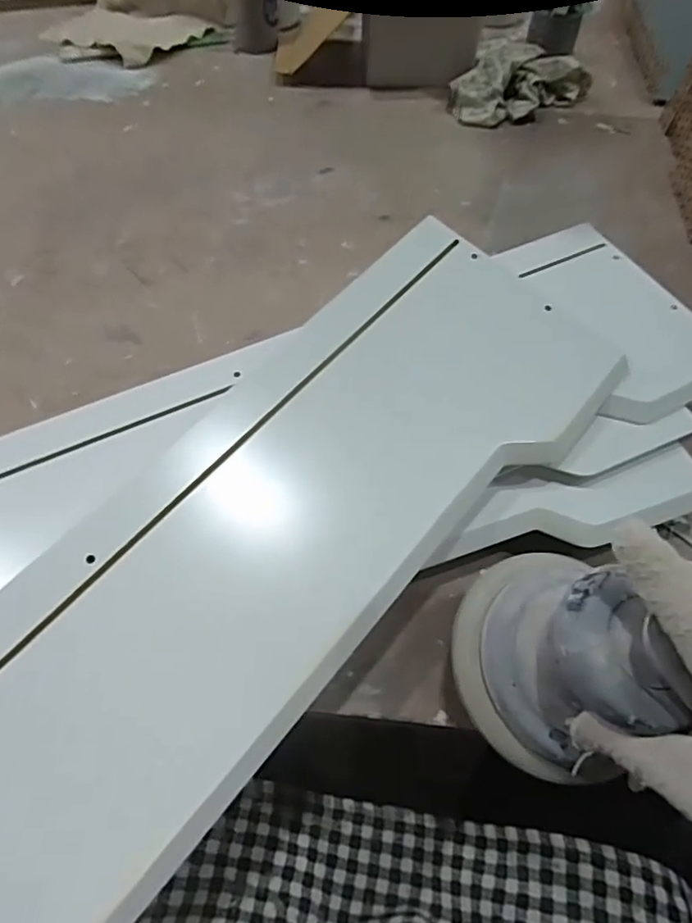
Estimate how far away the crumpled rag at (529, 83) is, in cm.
70.9
